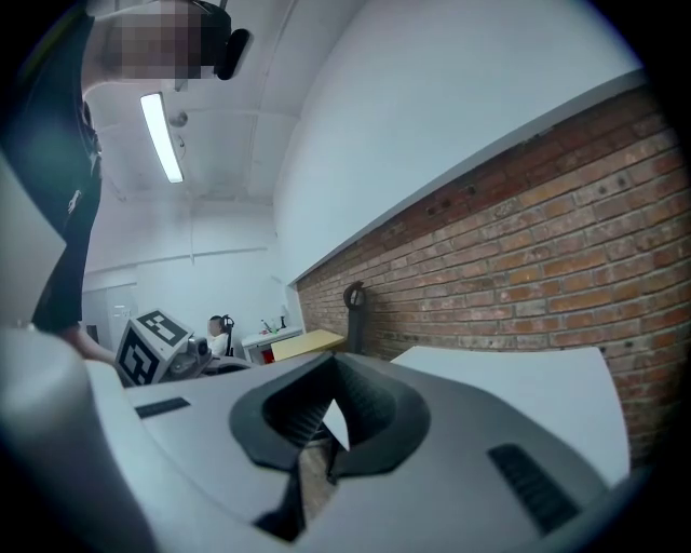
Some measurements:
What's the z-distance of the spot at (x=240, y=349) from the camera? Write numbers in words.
one hundred ninety centimetres
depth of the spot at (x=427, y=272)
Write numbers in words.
seventy-four centimetres
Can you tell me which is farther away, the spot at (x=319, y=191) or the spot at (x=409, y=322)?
the spot at (x=319, y=191)
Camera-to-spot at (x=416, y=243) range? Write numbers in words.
seventy-seven centimetres
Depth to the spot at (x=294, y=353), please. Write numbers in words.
one hundred fourteen centimetres
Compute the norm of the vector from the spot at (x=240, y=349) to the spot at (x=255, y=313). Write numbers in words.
fifty-four centimetres
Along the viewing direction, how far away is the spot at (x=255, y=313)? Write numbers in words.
two hundred fourteen centimetres
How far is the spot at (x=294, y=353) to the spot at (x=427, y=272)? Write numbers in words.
one hundred six centimetres
